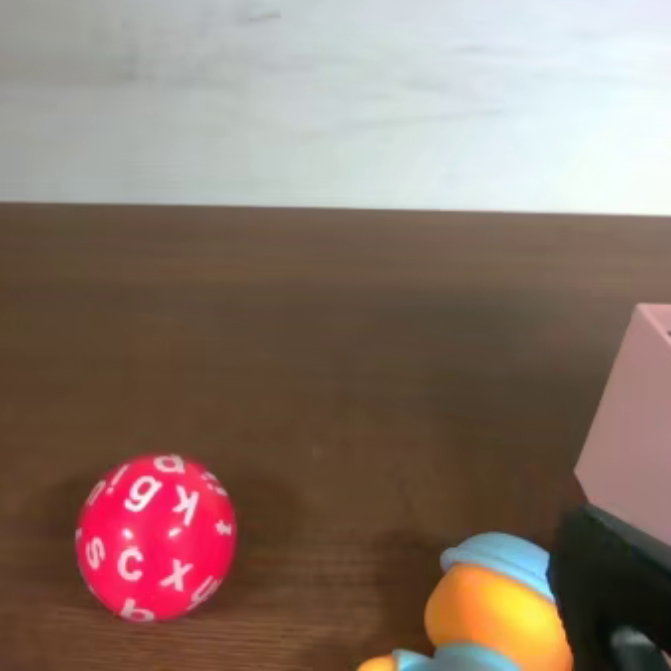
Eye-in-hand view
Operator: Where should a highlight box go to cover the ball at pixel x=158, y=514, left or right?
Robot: Left
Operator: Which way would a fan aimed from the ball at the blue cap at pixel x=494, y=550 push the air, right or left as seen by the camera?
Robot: Right
